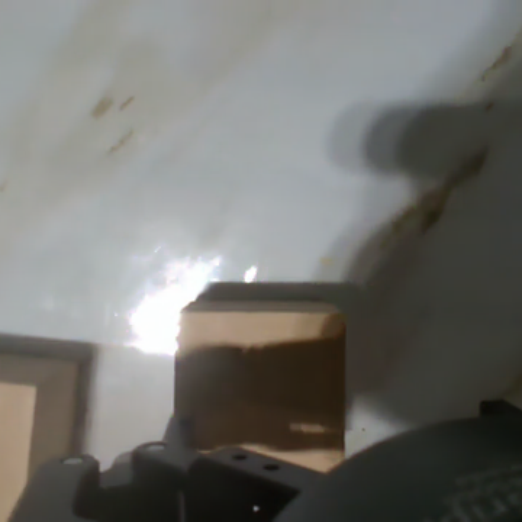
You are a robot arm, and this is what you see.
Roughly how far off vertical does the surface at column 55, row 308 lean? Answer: about 90 degrees
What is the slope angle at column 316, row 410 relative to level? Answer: about 2 degrees
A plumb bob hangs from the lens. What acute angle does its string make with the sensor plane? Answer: about 89 degrees
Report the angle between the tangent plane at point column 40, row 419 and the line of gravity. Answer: about 1 degree
